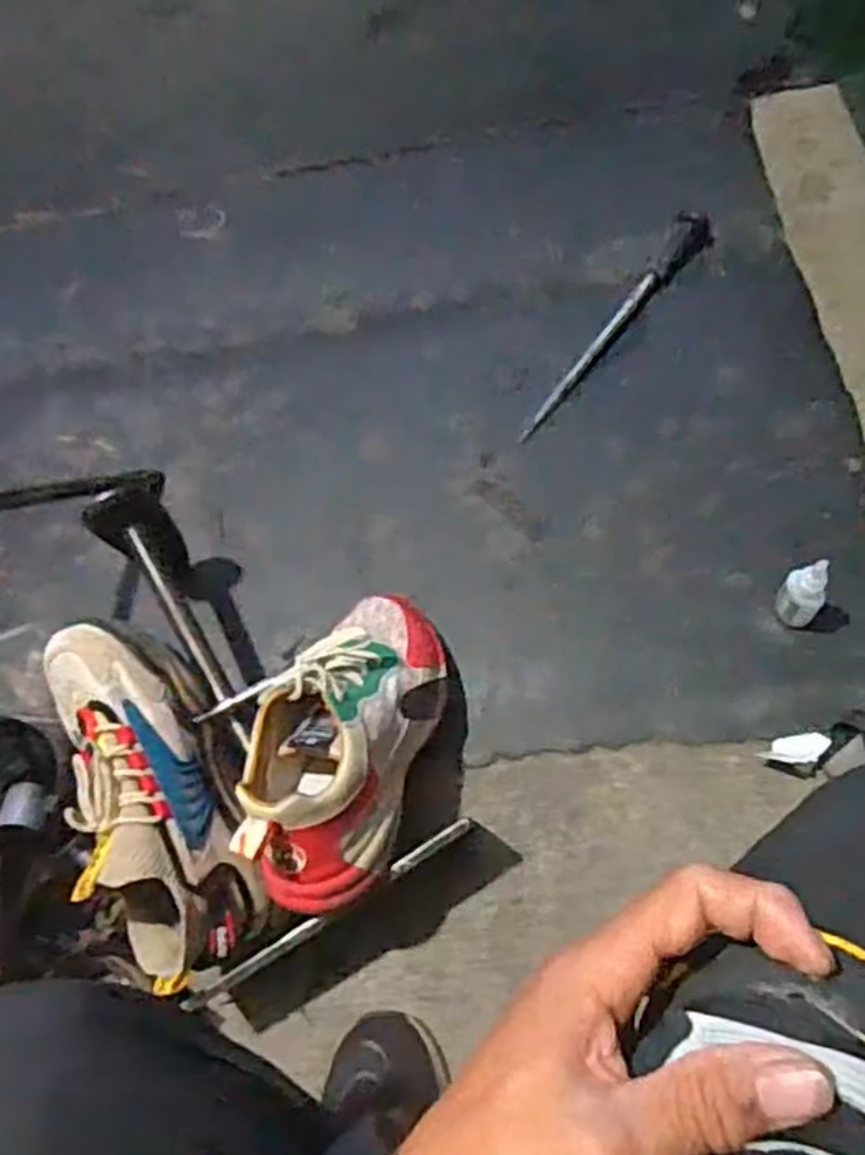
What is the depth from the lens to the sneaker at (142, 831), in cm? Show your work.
Edges: (73, 623), (188, 984)
True size across the view ≈ 26.4 cm
Apparent size = √((188 − 73)² + (984 − 623)²) = 379 px
Focal length ≈ 930 px
Depth = focal length × true size / apparent size = 930 × 26.4 / 379 = 64.8 cm
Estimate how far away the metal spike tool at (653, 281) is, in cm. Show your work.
Edges: (711, 224), (519, 438)
True size across the view ≈ 25.9 cm
Apparent size = √((711 − 519)² + (438 − 224)²) = 288 px
Depth = focal length × true size / apparent size = 930 × 25.9 / 288 = 83.6 cm
